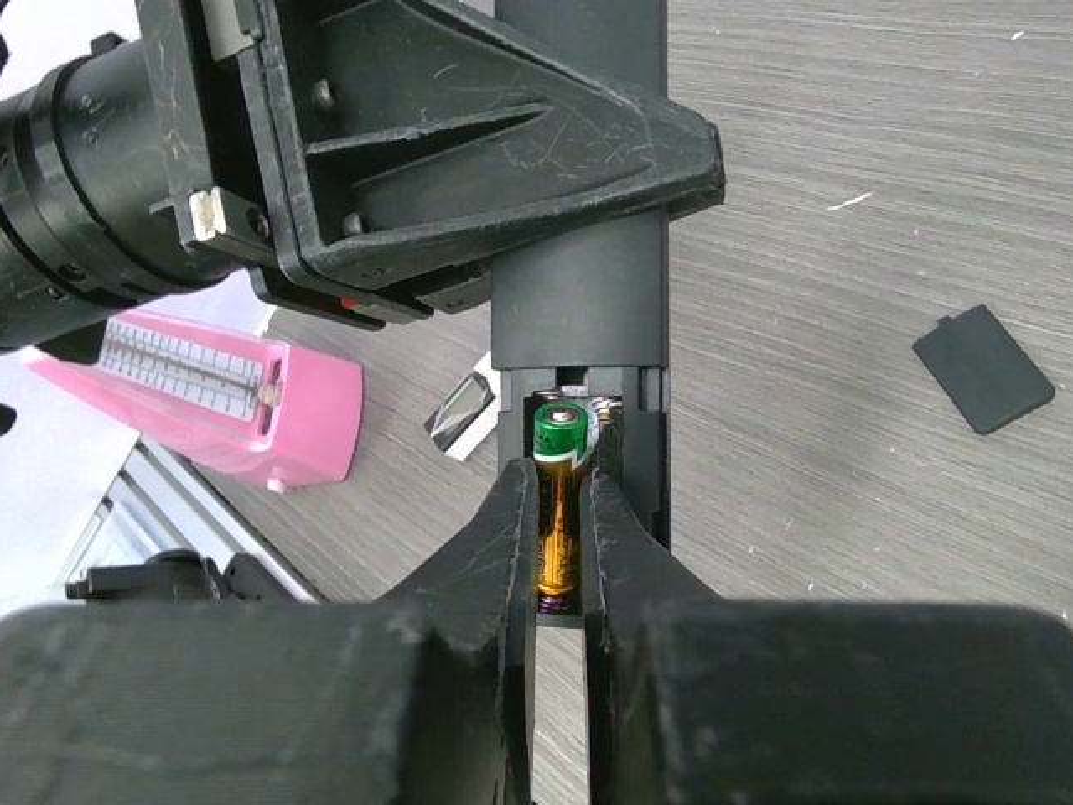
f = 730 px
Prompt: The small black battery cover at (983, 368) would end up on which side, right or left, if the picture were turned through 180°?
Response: left

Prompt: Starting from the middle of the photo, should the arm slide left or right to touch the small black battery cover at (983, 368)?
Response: right

